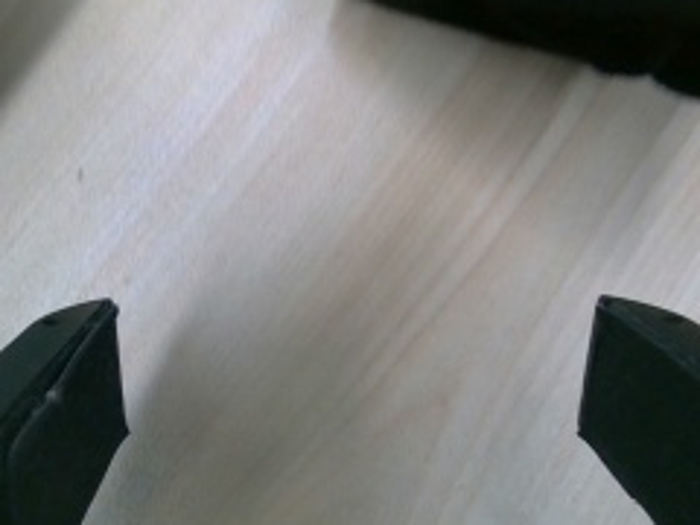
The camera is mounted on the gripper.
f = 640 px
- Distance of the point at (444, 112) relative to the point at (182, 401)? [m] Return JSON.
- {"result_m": 0.086}
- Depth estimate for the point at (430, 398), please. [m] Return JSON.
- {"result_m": 0.140}
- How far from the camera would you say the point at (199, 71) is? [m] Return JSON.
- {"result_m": 0.137}
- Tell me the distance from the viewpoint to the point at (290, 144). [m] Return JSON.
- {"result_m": 0.139}
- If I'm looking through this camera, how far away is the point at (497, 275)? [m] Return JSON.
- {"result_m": 0.146}
